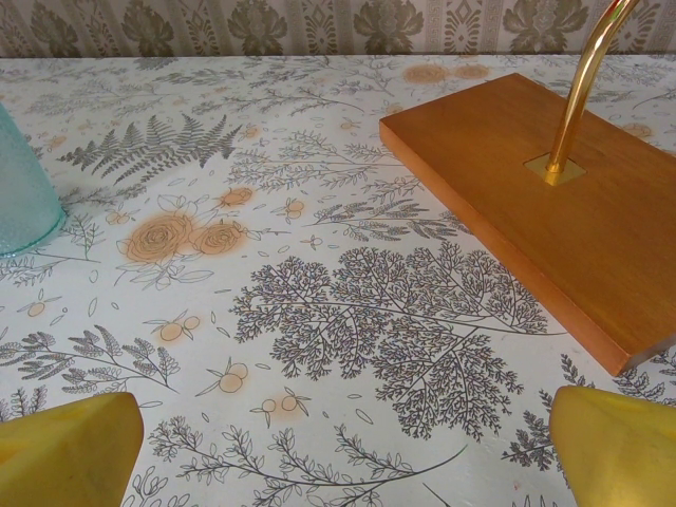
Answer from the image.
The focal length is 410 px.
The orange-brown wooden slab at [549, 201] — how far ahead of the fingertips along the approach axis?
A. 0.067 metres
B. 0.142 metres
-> B. 0.142 metres
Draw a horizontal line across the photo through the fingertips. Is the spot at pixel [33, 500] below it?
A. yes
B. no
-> A. yes
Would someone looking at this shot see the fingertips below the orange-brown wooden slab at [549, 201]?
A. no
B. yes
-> B. yes
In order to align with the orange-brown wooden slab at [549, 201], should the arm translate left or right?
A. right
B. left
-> A. right
